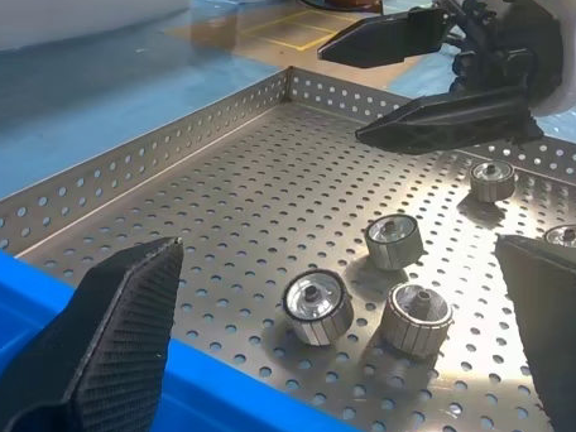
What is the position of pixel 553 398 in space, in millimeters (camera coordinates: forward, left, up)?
(82, -44, -30)

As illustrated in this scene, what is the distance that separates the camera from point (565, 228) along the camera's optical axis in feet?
1.165

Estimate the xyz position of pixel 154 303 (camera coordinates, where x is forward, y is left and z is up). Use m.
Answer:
(0.087, 0.023, -0.015)

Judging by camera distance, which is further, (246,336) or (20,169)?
(20,169)

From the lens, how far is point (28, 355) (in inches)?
2.54

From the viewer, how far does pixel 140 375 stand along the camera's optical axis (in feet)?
0.258

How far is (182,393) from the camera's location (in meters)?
0.177

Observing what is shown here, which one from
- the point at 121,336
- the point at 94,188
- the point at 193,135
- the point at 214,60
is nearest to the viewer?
the point at 121,336

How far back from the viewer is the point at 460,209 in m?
0.417

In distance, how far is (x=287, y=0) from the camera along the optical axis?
1135 millimetres

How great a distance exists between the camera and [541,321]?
8.7 centimetres

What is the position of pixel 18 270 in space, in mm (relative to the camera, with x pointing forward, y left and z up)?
(212, 116, -24)

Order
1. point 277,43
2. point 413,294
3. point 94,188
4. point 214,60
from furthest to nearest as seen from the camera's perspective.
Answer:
point 277,43 > point 214,60 > point 94,188 > point 413,294

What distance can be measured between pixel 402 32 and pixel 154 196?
0.715ft

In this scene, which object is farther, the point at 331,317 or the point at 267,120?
the point at 267,120

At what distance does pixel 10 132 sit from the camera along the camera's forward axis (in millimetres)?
450

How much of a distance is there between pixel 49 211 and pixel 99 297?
287 mm

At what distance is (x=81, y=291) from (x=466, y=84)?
10.24 inches

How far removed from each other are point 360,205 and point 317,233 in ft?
0.190

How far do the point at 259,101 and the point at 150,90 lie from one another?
0.131 metres

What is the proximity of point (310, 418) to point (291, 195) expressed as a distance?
0.861 feet

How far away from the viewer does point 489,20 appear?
262 mm

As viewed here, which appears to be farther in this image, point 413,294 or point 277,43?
point 277,43
